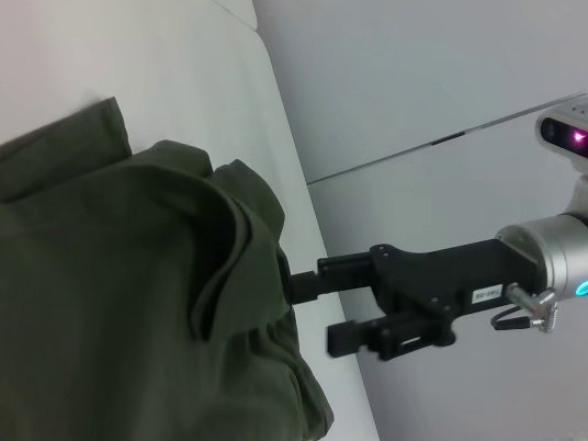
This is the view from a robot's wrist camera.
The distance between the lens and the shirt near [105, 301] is 32.2 cm.
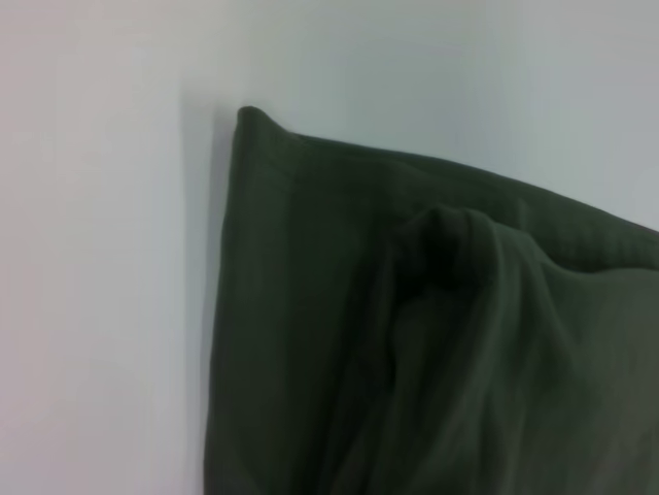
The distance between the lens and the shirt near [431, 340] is 19.3 cm.
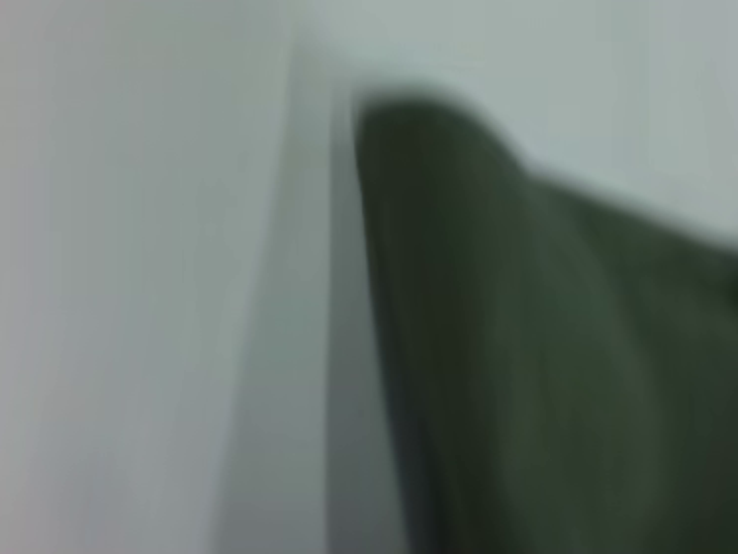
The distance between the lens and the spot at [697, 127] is 38.2 cm.
